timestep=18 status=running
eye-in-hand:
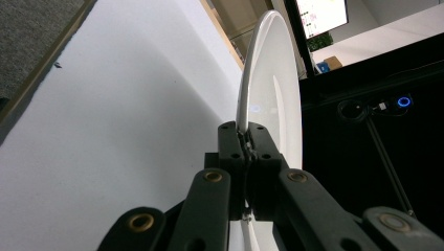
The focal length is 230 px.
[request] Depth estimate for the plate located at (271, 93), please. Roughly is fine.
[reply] Somewhere near 24 cm.
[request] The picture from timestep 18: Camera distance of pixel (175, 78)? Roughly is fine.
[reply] Its depth is about 22 cm.
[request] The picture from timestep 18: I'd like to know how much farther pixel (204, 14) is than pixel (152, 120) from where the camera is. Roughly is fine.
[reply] Estimated 16 cm.
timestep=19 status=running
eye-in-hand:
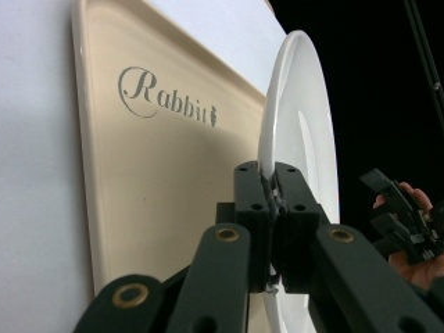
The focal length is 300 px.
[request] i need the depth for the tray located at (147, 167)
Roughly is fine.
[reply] Somewhere near 17 cm.
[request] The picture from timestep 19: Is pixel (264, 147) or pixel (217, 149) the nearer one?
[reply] Pixel (264, 147).
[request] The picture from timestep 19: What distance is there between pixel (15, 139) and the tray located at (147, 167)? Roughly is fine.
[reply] Looks like 7 cm.
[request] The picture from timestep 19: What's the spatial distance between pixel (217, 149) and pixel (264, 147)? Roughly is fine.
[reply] I get 12 cm.
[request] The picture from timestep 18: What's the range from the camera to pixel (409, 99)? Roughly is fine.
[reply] Somewhere near 108 cm.
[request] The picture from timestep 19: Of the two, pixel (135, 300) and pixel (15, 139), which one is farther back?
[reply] The farther one is pixel (15, 139).
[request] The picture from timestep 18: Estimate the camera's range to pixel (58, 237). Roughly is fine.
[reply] Approximately 10 cm.
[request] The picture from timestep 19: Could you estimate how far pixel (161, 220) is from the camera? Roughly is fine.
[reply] 17 cm.
